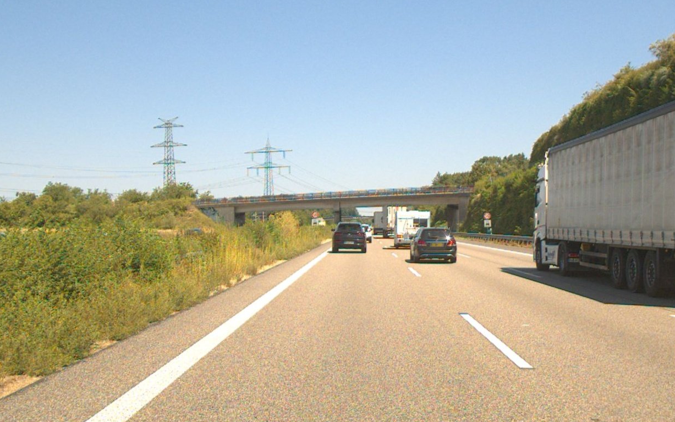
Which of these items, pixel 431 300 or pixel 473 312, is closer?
pixel 473 312

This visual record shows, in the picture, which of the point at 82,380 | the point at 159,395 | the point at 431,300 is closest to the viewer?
the point at 159,395

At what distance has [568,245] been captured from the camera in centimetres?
2776

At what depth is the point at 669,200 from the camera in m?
18.6

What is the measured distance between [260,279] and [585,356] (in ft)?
51.7

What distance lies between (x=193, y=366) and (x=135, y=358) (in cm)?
93

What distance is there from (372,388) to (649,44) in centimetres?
6424

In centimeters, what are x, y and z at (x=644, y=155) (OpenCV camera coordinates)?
(711, -122, 2029)

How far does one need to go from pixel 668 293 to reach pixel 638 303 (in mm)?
1544

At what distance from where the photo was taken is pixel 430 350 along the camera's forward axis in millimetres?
10971

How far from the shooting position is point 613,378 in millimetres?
8888

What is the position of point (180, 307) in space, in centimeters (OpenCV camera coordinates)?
(-283, 167, 1617)

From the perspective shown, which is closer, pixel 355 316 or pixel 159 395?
pixel 159 395

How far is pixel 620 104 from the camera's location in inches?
3016

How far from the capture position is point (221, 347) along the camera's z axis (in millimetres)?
11057

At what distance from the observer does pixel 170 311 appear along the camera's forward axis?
15.3 metres

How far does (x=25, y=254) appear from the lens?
39.9 ft

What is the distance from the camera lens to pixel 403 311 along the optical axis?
15.9 metres

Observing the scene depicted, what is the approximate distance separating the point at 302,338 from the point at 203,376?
3.14 m

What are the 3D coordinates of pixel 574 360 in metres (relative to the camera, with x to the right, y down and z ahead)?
(2.72, 1.63, 10.08)

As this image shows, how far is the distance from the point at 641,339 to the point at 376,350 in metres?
3.80

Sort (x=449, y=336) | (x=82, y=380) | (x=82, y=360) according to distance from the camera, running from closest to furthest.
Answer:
(x=82, y=380) → (x=82, y=360) → (x=449, y=336)

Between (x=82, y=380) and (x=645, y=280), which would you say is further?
(x=645, y=280)
